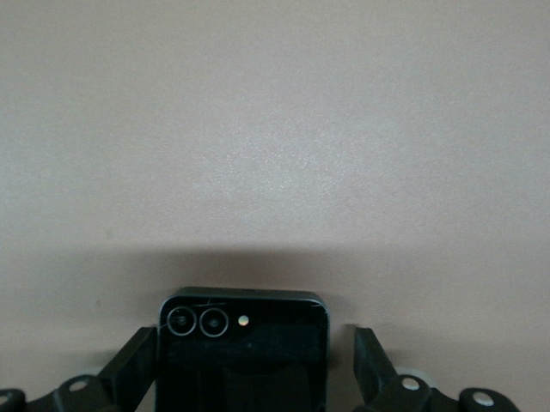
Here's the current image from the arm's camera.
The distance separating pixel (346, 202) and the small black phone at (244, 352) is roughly 7.8 centimeters.
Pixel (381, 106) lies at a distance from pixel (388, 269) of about 7.6 centimeters.
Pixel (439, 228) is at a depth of 15.3 centimeters.
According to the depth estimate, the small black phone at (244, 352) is 13.5 centimeters from the camera.
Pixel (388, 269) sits 15.2 centimeters from the camera.
